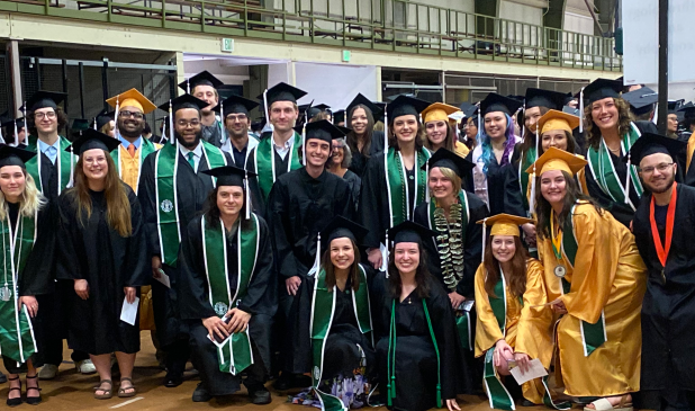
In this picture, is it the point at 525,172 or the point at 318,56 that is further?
the point at 318,56

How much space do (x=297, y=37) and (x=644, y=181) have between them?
1331 centimetres

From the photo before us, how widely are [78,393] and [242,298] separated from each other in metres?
1.33

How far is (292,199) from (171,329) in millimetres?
1223

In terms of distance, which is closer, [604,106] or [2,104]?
[604,106]

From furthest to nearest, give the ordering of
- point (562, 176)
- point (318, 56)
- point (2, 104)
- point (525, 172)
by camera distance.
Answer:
1. point (318, 56)
2. point (2, 104)
3. point (525, 172)
4. point (562, 176)

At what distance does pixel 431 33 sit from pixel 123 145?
54.0 ft

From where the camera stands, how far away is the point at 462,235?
5476 millimetres

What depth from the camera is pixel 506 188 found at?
5952mm

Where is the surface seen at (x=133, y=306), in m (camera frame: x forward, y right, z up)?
(5.48, -1.41, -0.67)

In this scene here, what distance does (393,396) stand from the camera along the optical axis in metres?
5.01

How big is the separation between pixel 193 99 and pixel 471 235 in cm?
221

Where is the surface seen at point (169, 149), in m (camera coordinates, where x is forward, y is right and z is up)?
(5.97, -1.28, 0.40)

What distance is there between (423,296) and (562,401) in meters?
1.02

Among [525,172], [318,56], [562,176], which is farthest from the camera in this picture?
[318,56]

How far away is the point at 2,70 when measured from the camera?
37.0ft

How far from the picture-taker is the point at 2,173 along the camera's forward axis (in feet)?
17.2

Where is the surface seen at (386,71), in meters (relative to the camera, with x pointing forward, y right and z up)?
(22.11, 1.01, 3.50)

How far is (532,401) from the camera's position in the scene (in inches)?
200

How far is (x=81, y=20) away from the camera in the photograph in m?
12.3

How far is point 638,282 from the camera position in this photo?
16.1ft

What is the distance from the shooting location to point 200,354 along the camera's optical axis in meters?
5.25
